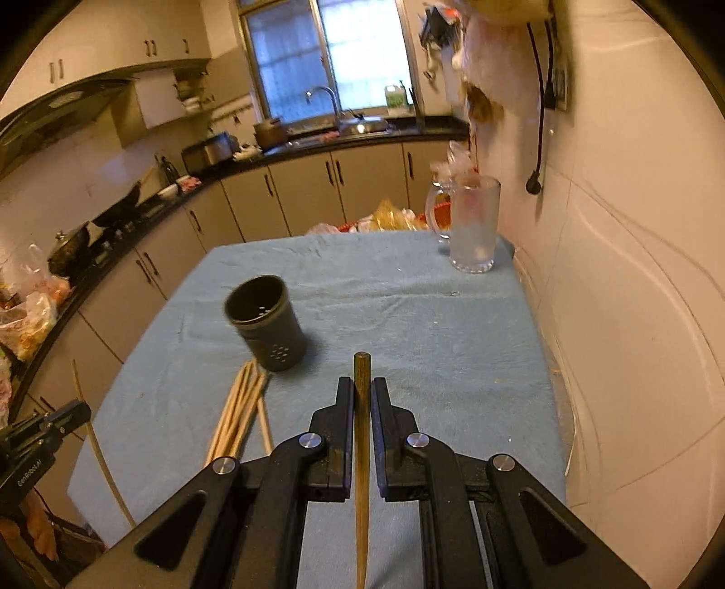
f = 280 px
Compared with the darker chopstick @ (x=361, y=376), is the cup @ (x=265, y=329) closer to the camera? -> No
depth from camera for the spot at (x=213, y=451)
[centimetres] Roughly is fine. Just the number. -> 27
Need to know how much deeper the spot at (x=193, y=224) is than the loose chopsticks @ (x=240, y=410). [centimetres] Roughly is fine. Just the number. -> 95
what is distance of the spot at (x=233, y=424) to the camera
[centimetres] Roughly is fine. Just the number. -> 29
